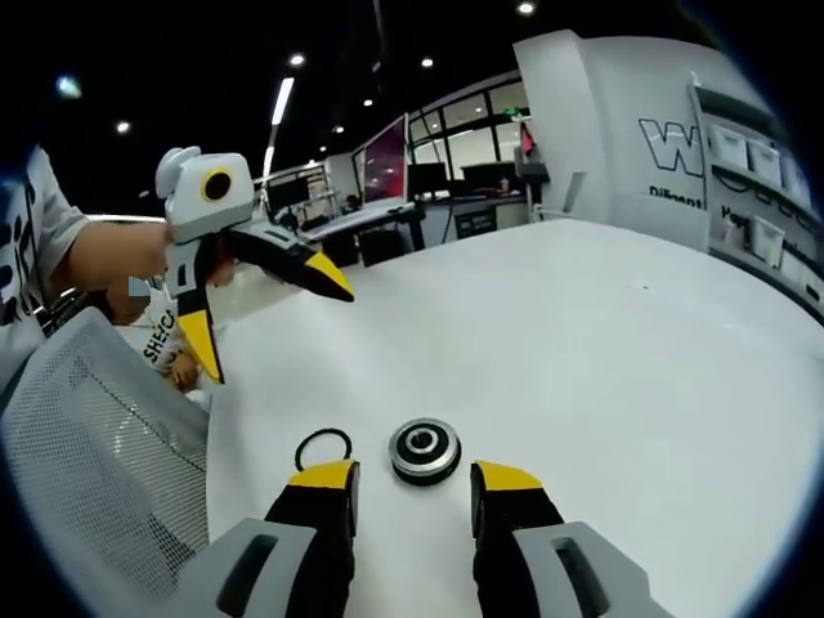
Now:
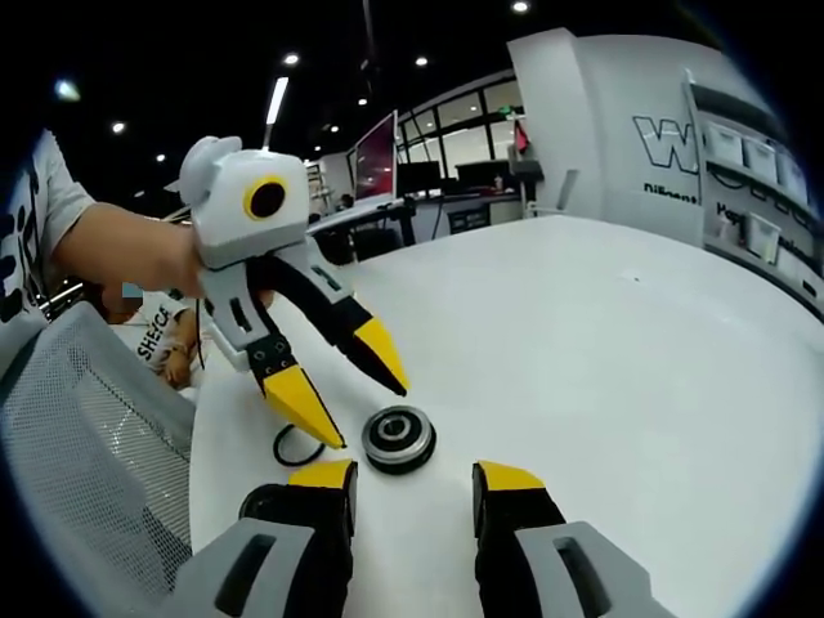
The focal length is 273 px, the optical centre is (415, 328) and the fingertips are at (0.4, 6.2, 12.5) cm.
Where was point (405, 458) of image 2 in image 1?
[432, 471]
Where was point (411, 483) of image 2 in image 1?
[435, 494]
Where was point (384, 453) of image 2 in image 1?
[411, 466]
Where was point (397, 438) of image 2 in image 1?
[424, 451]
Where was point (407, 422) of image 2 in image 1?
[434, 436]
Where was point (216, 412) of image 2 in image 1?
[234, 419]
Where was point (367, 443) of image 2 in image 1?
[394, 455]
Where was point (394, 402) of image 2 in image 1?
[416, 413]
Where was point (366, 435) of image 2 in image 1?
[393, 447]
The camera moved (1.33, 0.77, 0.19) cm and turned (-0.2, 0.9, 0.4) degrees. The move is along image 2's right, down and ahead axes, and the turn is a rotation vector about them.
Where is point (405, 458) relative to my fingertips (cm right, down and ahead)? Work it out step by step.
Same point in image 1: (432, 471)
Lens distortion: too large to triangulate
Depth by eye ≈ 13.4 cm
Right of the camera ≈ -0.5 cm
Down from the camera ≈ 6.9 cm
Offset = (right, down, depth) − fingertips = (-0.5, 6.9, 13.4) − (0.4, 6.2, 12.5) = (-0.9, 0.7, 0.9) cm
Between the fingers? maybe
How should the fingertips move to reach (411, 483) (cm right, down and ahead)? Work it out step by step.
Same point in image 1: (435, 494)
Lens distortion: too large to triangulate
Depth by eye ≈ 13.6 cm
Right of the camera ≈ -0.2 cm
Down from the camera ≈ 8.7 cm
Offset = (right, down, depth) − fingertips = (-0.2, 8.7, 13.6) − (0.4, 6.2, 12.5) = (-0.6, 2.5, 1.1) cm
Between the fingers? no
